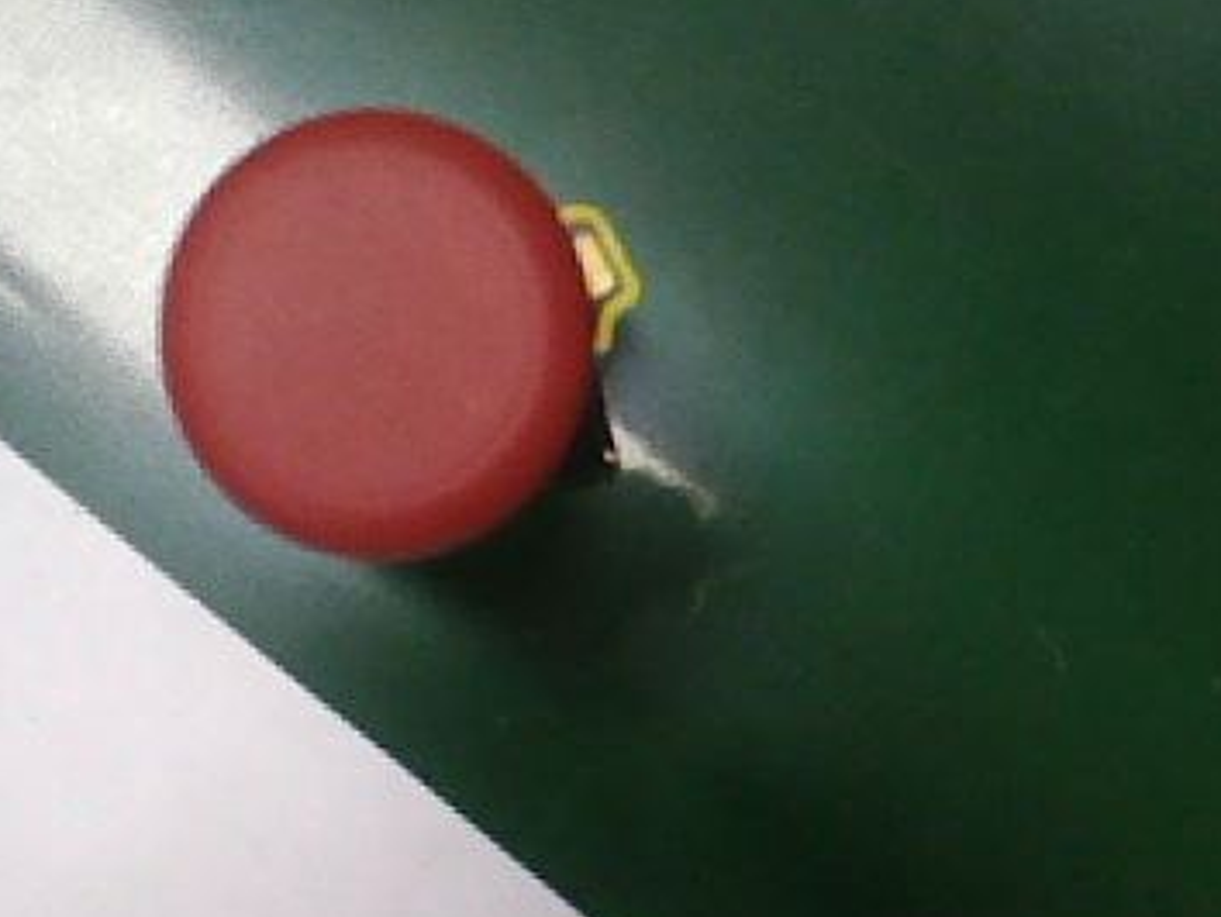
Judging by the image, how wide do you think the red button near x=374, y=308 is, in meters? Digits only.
0.038
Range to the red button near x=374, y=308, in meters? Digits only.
0.150
